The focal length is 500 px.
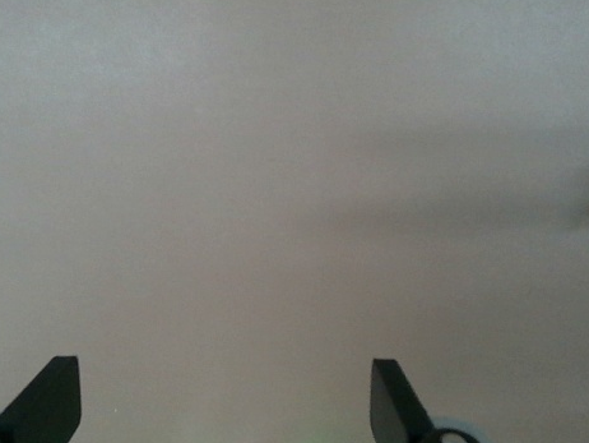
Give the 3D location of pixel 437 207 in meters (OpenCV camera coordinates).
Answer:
(0.178, -0.018, 0.631)

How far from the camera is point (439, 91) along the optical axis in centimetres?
59.4

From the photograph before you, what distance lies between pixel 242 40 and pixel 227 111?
85 millimetres

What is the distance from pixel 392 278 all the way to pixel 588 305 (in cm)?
25.8

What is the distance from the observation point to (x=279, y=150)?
60.6 cm

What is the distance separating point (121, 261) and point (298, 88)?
317mm

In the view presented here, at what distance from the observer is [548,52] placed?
1.928ft

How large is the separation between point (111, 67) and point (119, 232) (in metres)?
0.21

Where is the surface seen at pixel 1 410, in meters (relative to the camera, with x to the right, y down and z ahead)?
(-0.424, 0.274, 0.691)

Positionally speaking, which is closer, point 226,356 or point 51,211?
point 51,211

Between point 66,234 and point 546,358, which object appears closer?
point 66,234

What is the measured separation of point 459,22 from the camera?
0.57m

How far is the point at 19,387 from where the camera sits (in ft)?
2.24

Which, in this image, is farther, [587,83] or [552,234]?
[552,234]

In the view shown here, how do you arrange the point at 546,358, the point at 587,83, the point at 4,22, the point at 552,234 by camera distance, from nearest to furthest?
the point at 4,22 < the point at 587,83 < the point at 552,234 < the point at 546,358

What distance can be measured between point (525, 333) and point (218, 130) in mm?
482

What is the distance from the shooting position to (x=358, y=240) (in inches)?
25.18

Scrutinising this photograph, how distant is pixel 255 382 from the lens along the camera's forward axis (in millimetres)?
688

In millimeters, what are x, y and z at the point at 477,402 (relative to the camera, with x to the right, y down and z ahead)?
(251, 249, 707)

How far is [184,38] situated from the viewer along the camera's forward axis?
1.863 ft

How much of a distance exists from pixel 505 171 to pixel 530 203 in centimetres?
5.4

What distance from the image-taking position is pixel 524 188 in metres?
0.63

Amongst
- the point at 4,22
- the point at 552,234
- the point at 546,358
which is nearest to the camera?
the point at 4,22
